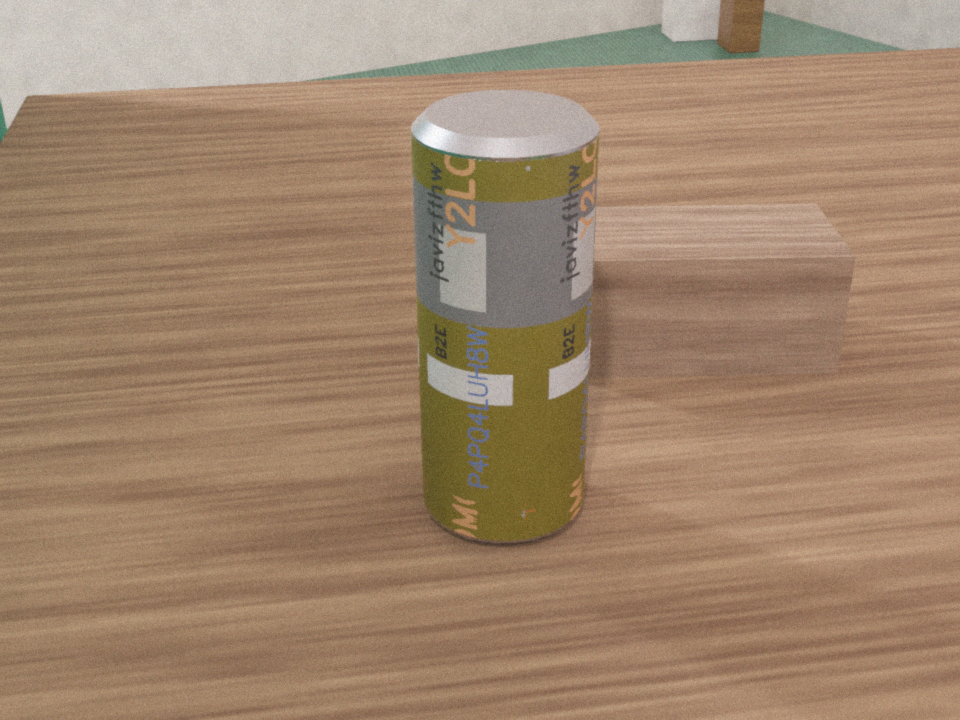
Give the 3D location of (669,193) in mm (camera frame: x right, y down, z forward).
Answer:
(103, -90, 655)

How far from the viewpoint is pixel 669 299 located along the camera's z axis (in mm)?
462

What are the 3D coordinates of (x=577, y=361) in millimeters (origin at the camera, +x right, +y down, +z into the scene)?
(29, 0, 359)

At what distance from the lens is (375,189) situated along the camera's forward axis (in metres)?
0.663

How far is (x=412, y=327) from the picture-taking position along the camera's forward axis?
0.517m

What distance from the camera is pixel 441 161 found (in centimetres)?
32.5

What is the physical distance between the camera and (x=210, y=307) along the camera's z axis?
1.755 ft

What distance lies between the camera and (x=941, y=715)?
12.54 inches

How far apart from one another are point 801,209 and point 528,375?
0.201 m

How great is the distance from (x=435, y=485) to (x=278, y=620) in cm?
6.4

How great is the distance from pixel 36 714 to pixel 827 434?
0.919 ft

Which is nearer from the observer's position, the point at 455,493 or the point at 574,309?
the point at 574,309

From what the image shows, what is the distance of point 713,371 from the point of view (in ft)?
1.567

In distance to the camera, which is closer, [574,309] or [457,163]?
[457,163]

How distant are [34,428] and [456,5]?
9.467 feet

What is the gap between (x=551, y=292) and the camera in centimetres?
34.0

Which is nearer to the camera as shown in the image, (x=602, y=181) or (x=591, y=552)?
(x=591, y=552)
